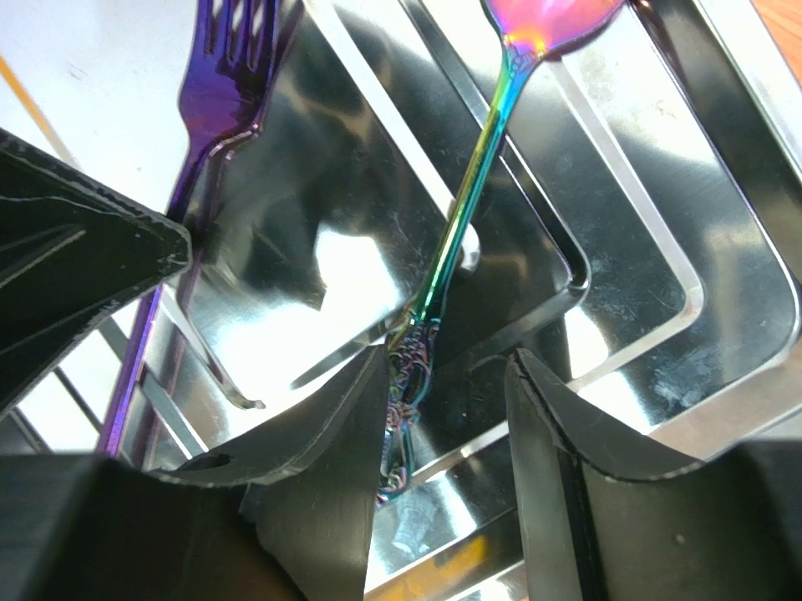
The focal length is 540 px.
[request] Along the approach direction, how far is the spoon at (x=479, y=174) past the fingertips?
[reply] 1.5 inches
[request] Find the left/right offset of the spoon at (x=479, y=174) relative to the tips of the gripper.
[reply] right by 0.4 inches
